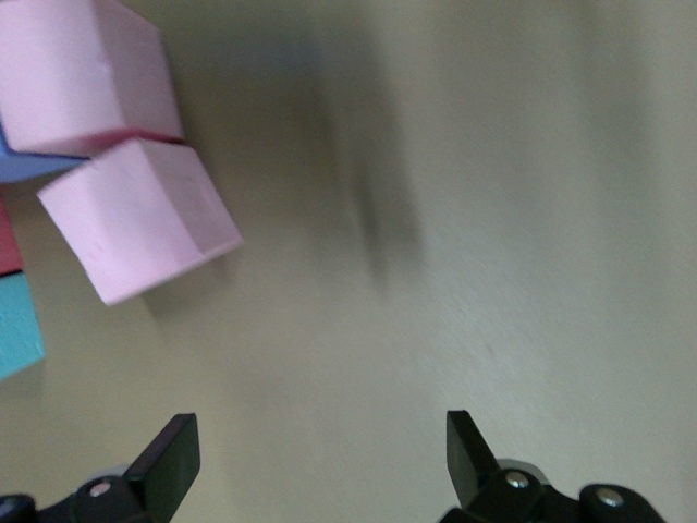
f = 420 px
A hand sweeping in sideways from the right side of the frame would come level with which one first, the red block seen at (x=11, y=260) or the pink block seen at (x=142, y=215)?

the pink block

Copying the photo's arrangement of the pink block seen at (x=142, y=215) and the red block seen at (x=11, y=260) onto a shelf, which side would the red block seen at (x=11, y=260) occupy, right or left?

left

